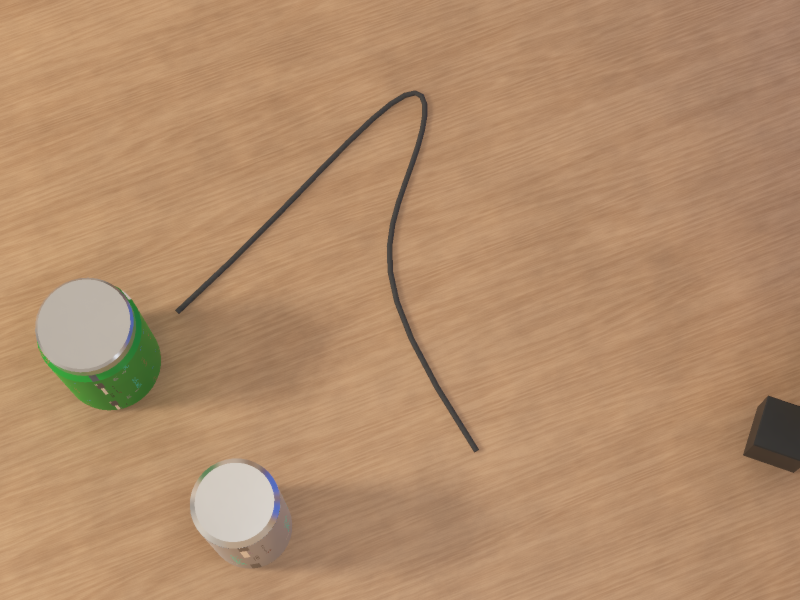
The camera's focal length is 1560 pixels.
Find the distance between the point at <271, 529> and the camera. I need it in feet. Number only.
3.7

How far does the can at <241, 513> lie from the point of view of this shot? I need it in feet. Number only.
3.7

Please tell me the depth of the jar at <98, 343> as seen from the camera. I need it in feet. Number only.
3.8

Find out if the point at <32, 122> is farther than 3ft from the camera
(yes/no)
yes

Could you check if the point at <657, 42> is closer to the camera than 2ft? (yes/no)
no

